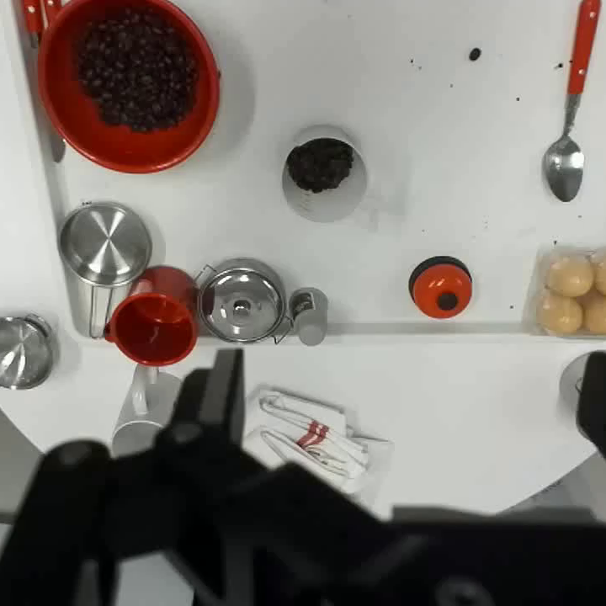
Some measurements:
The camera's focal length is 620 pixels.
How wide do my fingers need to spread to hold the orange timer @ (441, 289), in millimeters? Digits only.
70
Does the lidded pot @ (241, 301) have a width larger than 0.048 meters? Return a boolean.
True
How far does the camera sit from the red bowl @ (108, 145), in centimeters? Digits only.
62.6
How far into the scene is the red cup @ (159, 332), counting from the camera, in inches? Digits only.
28.1
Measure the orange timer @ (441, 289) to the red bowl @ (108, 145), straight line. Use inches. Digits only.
15.1
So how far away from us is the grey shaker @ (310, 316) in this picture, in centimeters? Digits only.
69.9
